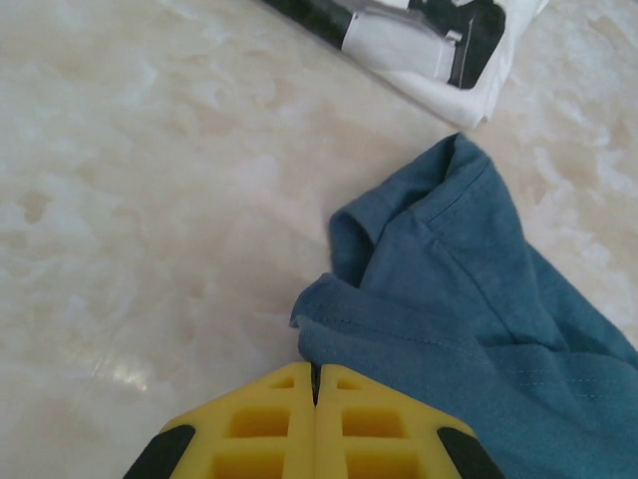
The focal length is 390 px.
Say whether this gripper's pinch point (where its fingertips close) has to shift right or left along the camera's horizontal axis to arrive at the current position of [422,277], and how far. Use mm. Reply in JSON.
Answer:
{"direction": "right", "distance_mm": 48}

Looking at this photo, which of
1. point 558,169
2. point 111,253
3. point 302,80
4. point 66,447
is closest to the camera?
point 66,447

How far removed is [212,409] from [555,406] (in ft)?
0.543

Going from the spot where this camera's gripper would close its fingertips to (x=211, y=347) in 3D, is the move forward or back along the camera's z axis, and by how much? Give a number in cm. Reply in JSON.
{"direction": "forward", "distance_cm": 6.3}

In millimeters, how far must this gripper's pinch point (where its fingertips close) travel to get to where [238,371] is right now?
72

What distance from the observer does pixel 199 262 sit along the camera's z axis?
16.5 centimetres

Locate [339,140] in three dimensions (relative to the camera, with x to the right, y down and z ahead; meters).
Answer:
(0.014, -0.053, 0.203)

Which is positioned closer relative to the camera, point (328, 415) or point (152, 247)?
point (328, 415)

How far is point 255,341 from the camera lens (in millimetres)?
161

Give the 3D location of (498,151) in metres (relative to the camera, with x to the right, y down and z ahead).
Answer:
(0.111, -0.055, 0.232)

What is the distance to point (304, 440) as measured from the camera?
6.0 centimetres

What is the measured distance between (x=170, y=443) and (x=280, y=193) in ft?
0.450

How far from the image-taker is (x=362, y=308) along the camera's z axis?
0.160 metres

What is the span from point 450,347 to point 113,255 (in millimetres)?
142

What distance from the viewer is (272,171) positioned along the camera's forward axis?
188 millimetres

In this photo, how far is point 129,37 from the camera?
189 millimetres

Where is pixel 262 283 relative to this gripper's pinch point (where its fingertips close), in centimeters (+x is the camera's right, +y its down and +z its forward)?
(-2.2, -1.7, 7.6)

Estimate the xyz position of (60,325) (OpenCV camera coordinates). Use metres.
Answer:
(-0.094, 0.031, 0.144)

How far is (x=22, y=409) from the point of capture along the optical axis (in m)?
0.134

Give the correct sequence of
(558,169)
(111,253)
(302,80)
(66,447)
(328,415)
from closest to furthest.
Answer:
(328,415)
(66,447)
(111,253)
(302,80)
(558,169)

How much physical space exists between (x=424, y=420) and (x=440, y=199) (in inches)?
5.03

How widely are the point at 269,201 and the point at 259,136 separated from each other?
0.034 metres

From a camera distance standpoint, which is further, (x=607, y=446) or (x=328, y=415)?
(x=607, y=446)

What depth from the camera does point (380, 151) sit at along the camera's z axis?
0.683 ft

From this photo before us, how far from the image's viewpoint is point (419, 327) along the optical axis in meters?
0.163

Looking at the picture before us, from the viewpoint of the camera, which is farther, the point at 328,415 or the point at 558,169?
the point at 558,169

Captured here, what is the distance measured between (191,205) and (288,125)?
0.065 meters
